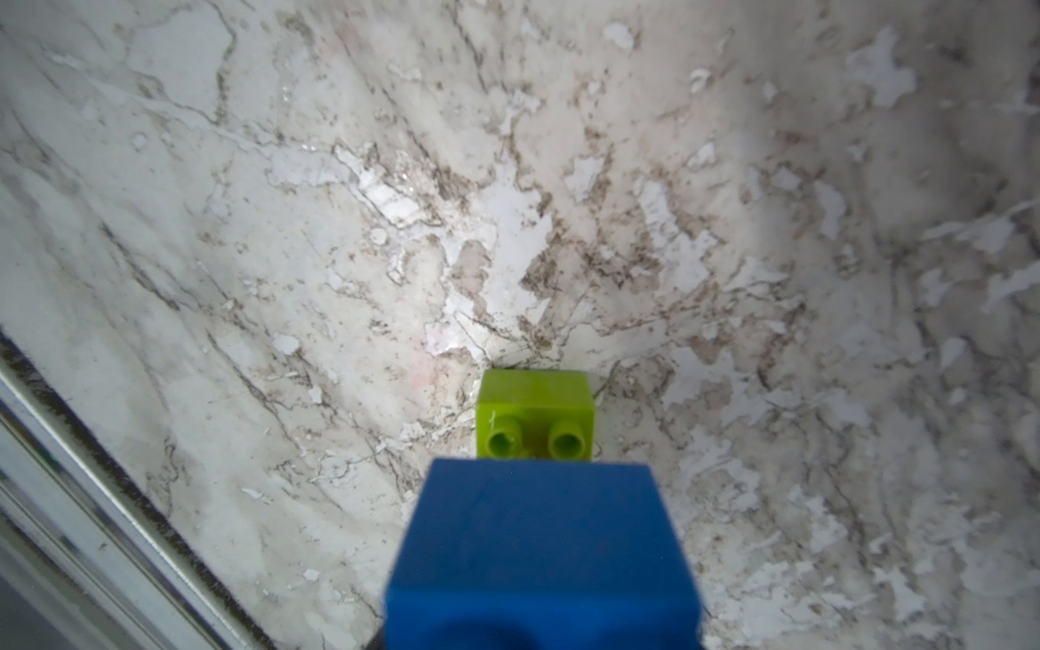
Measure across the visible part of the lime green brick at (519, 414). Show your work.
Actual size ≈ 3.1 cm
Opposite edges: (476, 413), (594, 416)
Size in the image = √((594 − 476)² + (416 − 413)²) = 118 px
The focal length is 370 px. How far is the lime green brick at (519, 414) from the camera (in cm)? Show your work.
Depth = focal length × actual size / size in the image = 370 × 3.1 / 118 = 9.7 cm
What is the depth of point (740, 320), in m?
0.10
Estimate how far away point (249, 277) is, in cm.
11.3
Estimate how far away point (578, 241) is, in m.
0.10
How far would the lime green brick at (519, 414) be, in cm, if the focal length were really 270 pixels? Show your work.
Depth = focal length × actual size / size in the image = 270 × 3.1 / 118 = 7.1 cm
